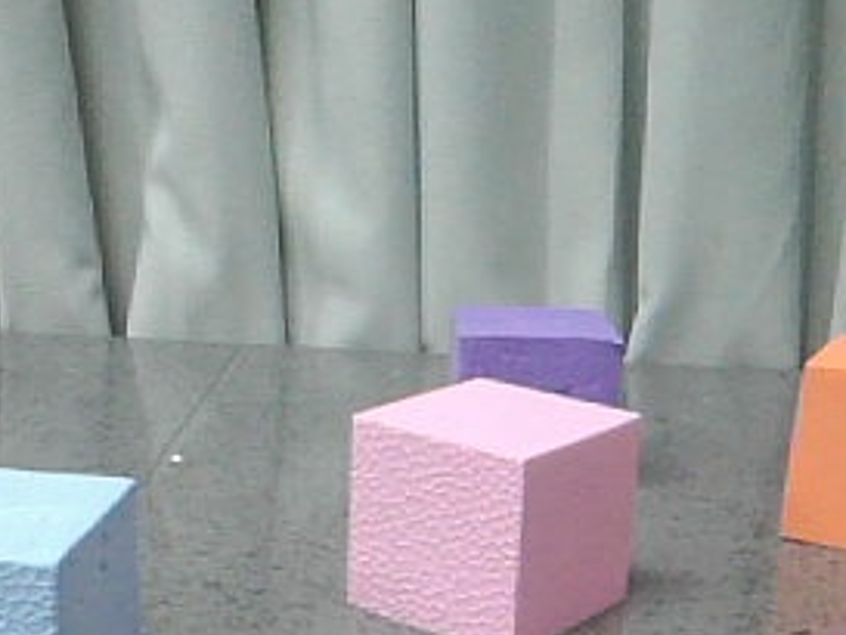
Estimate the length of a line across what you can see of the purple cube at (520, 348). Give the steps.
Actual size ~ 5.9 cm
Edge pixels: (457, 341), (620, 359)
Apparent size = sqrt((620 - 457)**2 + (359 - 341)**2) = 164 px
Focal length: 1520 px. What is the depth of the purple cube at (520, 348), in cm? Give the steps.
Distance = focal length * actual size / apparent size = 1520 * 5.9 / 164 = 54.7 cm
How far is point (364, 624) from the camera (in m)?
0.44
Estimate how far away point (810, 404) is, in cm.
50.9
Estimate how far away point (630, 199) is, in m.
0.75
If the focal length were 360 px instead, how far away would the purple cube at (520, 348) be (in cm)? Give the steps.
Distance = focal length * actual size / apparent size = 360 * 5.9 / 164 = 13.0 cm
